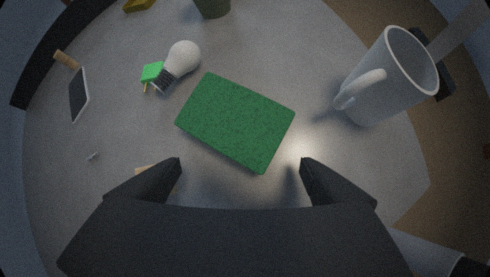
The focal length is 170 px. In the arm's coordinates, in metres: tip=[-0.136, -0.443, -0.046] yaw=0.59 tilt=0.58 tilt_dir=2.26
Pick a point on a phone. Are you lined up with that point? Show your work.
Phone: pixel (78, 95)
Spot straight below the gripper: (243, 166)
Offset right in the picture ≈ -0.342 m
Offset up in the picture ≈ 0.127 m
Picture right, in the arm's axes = (cos(yaw), sin(yaw)) = (cos(0.59), sin(0.59)) = (0.831, 0.556)
Picture up, in the arm's axes = (-sin(yaw), cos(yaw)) = (-0.556, 0.831)
Move = offset right × picture right + offset up × picture up = -0.342 × (0.831, 0.556) + 0.127 × (-0.556, 0.831) = (-0.355, -0.085) m
Target = tip + move = (-0.136, -0.443) + (-0.355, -0.085) = (-0.491, -0.528) m
Distance to move = √((-0.355)² + (-0.085)²) = 0.365 m
Lined up (within 0.02 m)? 0.365 ≥ 0.02, so no
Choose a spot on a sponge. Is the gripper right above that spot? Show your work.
Sponge: pixel (235, 121)
Spot straight below the gripper: (243, 166)
Offset right in the picture ≈ -0.004 m
Offset up in the picture ≈ 0.041 m
Picture right, in the arm's axes = (cos(yaw), sin(yaw)) = (cos(0.59), sin(0.59)) = (0.831, 0.556)
Picture up, in the arm's axes = (-sin(yaw), cos(yaw)) = (-0.556, 0.831)
Move = offset right × picture right + offset up × picture up = -0.004 × (0.831, 0.556) + 0.041 × (-0.556, 0.831) = (-0.026, 0.032) m
Target = tip + move = (-0.136, -0.443) + (-0.026, 0.032) = (-0.162, -0.411) m
Distance to move = √((-0.026)² + 0.032²) = 0.041 m
Lined up (within 0.02 m)? 0.041 ≥ 0.02, so no
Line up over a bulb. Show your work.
Bulb: pixel (177, 64)
Spot straight below the gripper: (243, 166)
Offset right in the picture ≈ -0.074 m
Offset up in the picture ≈ 0.114 m
Picture right, in the arm's axes = (cos(yaw), sin(yaw)) = (cos(0.59), sin(0.59)) = (0.831, 0.556)
Picture up, in the arm's axes = (-sin(yaw), cos(yaw)) = (-0.556, 0.831)
Move = offset right × picture right + offset up × picture up = -0.074 × (0.831, 0.556) + 0.114 × (-0.556, 0.831) = (-0.125, 0.054) m
Target = tip + move = (-0.136, -0.443) + (-0.125, 0.054) = (-0.261, -0.389) m
Distance to move = √((-0.125)² + 0.054²) = 0.136 m
Lined up to begin with (within 0.02 m)? 0.136 ≥ 0.02, so no
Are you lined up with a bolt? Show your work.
Bolt: pixel (93, 156)
Spot straight below the gripper: (243, 166)
Offset right in the picture ≈ -0.240 m
Offset up in the picture ≈ 0.006 m
Picture right, in the arm's axes = (cos(yaw), sin(yaw)) = (cos(0.59), sin(0.59)) = (0.831, 0.556)
Picture up, in the arm's axes = (-sin(yaw), cos(yaw)) = (-0.556, 0.831)
Move = offset right × picture right + offset up × picture up = -0.240 × (0.831, 0.556) + 0.006 × (-0.556, 0.831) = (-0.203, -0.128) m
Target = tip + move = (-0.136, -0.443) + (-0.203, -0.128) = (-0.339, -0.571) m
Distance to move = √((-0.203)² + (-0.128)²) = 0.240 m
Lined up (within 0.02 m)? 0.240 ≥ 0.02, so no
